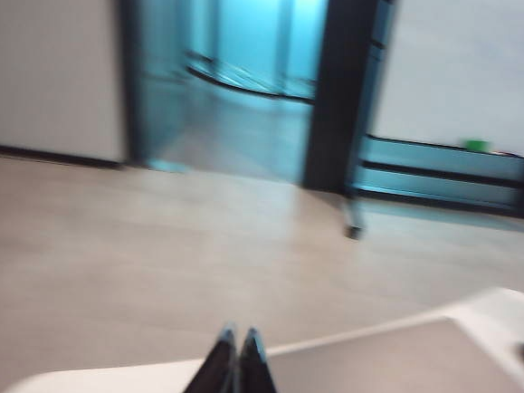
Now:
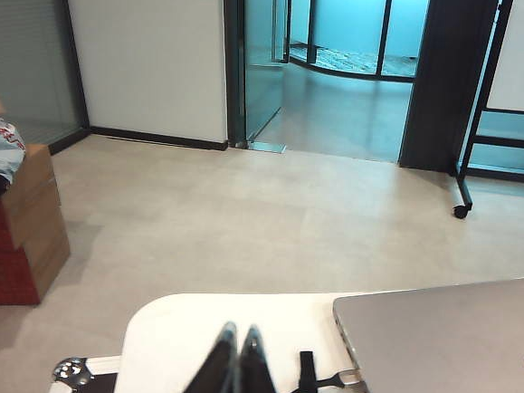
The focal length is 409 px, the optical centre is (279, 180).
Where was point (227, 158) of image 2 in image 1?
[123, 179]
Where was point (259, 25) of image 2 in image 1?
[159, 41]
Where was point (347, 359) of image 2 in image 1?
out of view
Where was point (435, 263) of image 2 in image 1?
[330, 284]
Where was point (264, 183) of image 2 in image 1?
[164, 205]
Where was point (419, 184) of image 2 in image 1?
[317, 204]
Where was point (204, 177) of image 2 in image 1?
[97, 200]
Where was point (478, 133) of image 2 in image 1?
[366, 158]
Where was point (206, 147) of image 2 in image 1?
[100, 165]
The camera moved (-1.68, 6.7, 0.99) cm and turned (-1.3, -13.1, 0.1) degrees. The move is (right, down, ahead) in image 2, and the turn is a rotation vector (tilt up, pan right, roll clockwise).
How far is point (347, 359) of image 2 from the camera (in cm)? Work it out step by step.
Match in image 1: out of view, so can't triangulate
Depth ≈ 38.2 cm
